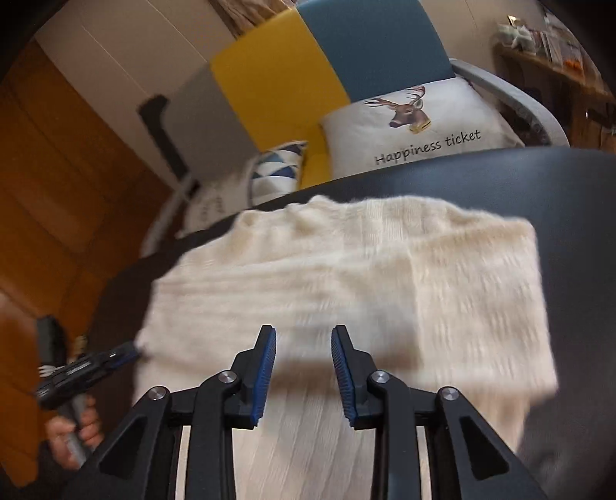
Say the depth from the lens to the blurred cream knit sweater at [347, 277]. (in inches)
Roughly 7.1 inches from the viewpoint.

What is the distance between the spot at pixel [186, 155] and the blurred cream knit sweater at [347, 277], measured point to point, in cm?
approx 106.5 centimetres

